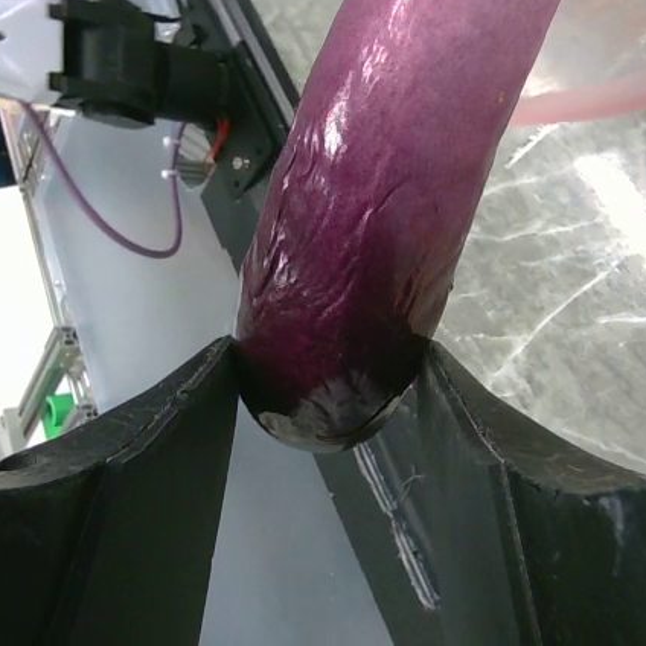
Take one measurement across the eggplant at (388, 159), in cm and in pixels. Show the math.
Real span ≈ 4.0 cm
Edge pixels: (294, 123), (480, 195)
Span in the image = √((480 − 294)² + (195 − 123)²) = 199 px
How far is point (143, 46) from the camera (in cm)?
43.8
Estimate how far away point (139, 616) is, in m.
0.079
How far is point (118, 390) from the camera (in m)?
0.734
